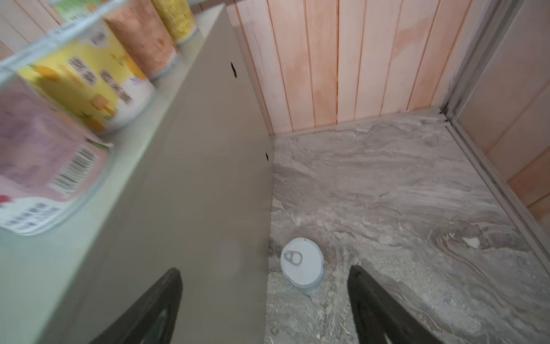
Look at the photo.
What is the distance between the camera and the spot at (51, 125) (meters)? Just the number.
0.113
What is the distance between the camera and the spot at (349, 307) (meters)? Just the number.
0.329
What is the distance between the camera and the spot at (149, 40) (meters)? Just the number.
0.201
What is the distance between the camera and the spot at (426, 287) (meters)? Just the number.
0.316
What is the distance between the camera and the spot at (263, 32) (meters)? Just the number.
0.444
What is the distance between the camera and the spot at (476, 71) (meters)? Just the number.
0.430
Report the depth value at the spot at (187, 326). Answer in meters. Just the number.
0.161
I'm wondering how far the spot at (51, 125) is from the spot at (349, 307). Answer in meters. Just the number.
0.428
